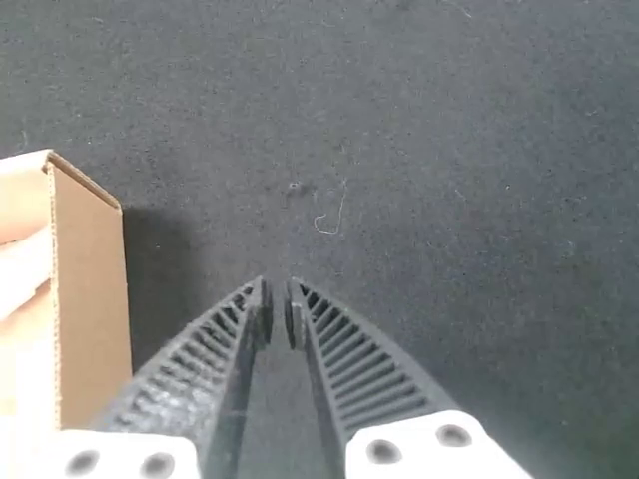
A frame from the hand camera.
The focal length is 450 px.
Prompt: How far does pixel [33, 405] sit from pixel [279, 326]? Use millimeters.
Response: 102 millimeters.

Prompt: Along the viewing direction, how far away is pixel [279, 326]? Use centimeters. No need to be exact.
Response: 18 centimeters.

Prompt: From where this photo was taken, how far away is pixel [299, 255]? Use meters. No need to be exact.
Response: 0.19 meters.

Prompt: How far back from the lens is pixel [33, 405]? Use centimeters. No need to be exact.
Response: 18 centimeters.

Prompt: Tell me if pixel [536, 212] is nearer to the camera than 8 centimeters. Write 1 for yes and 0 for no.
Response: 0

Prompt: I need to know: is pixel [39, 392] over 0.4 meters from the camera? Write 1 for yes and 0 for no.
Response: 0

